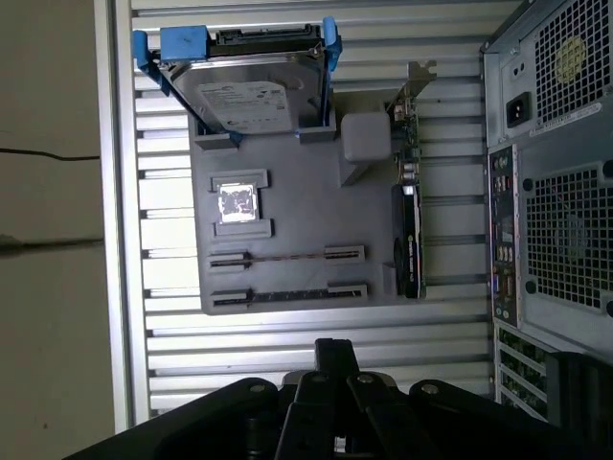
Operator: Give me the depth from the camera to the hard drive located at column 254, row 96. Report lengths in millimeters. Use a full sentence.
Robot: The hard drive located at column 254, row 96 sits 268 millimeters from the camera.
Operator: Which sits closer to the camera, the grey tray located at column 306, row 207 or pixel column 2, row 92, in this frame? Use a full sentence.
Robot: Depth-wise, of the grey tray located at column 306, row 207 and pixel column 2, row 92, the nearer is the grey tray located at column 306, row 207.
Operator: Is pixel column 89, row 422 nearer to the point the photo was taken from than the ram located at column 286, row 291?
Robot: No
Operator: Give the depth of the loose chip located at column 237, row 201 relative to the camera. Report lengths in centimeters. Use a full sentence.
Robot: The estimated depth of the loose chip located at column 237, row 201 from the camera is 35.3 centimeters.
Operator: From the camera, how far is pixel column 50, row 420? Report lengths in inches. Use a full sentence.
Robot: From the lens, pixel column 50, row 420 is about 47.8 inches away.
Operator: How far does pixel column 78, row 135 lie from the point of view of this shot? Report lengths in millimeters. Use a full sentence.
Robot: In this image, the depth of pixel column 78, row 135 is roughly 1175 millimeters.
